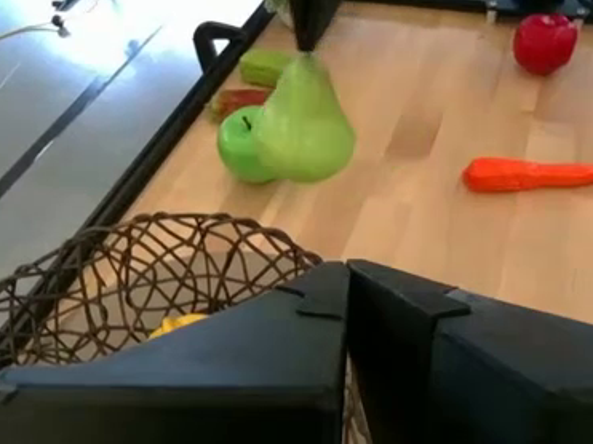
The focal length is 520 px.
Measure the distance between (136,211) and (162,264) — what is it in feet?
0.368

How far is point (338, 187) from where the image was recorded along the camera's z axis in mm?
568

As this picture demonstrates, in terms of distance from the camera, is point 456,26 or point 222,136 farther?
point 456,26

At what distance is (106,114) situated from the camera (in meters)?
2.200

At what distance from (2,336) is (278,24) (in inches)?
23.61

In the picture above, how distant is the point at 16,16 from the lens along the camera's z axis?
9.459 feet

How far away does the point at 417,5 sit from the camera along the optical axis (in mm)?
804

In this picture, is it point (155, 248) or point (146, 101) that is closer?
point (155, 248)

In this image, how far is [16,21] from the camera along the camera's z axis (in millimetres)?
2838

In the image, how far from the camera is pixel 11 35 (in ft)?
9.112

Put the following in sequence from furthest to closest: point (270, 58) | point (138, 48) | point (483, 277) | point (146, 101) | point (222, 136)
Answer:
point (138, 48) → point (146, 101) → point (270, 58) → point (222, 136) → point (483, 277)

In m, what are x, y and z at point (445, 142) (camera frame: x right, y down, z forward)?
(0.172, -0.092, 0.598)

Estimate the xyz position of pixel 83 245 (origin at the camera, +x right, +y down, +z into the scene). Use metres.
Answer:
(-0.189, 0.020, 0.459)

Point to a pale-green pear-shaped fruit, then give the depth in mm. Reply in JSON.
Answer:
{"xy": [304, 126], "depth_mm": 368}

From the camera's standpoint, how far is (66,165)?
2010 millimetres

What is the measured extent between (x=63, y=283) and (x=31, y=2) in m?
3.173

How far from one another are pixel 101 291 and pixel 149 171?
0.182 meters

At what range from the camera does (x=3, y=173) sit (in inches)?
79.39
